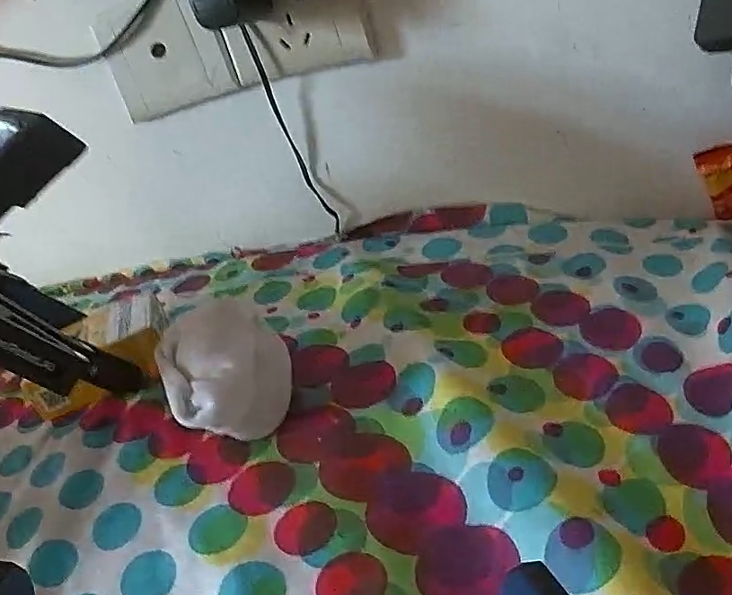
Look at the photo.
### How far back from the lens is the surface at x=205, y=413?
20.5 centimeters.

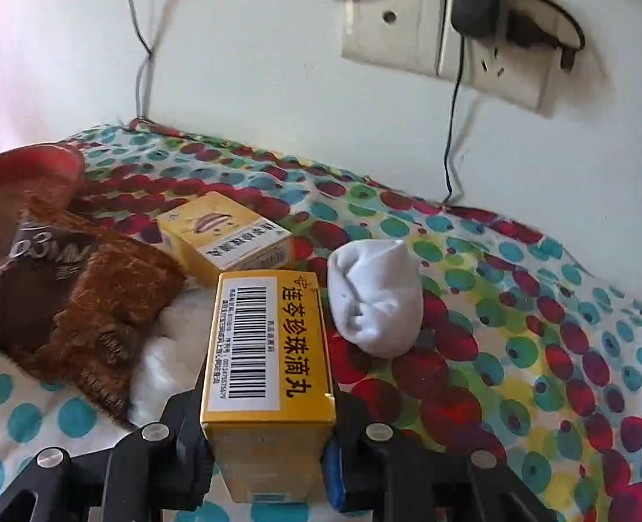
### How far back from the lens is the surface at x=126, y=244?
16.9 centimeters.

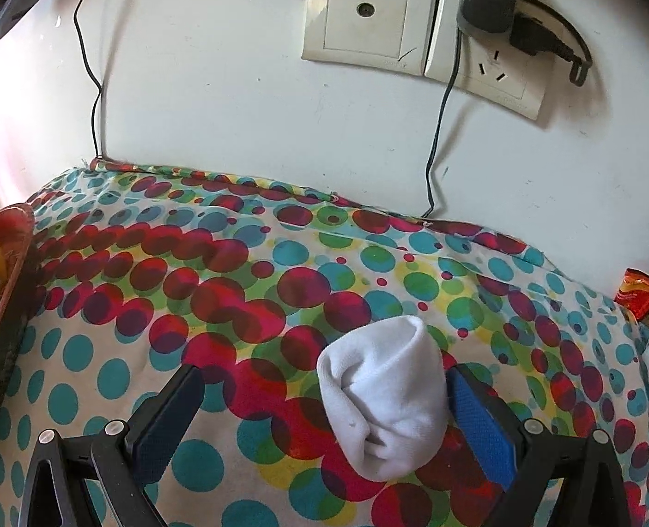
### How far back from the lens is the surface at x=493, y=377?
13.2 centimeters.

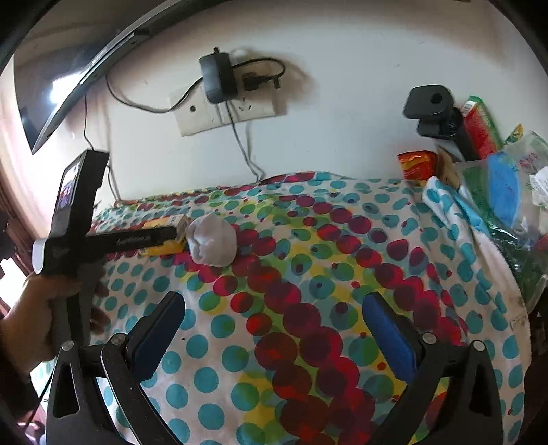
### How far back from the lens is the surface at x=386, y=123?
25.3 centimeters.

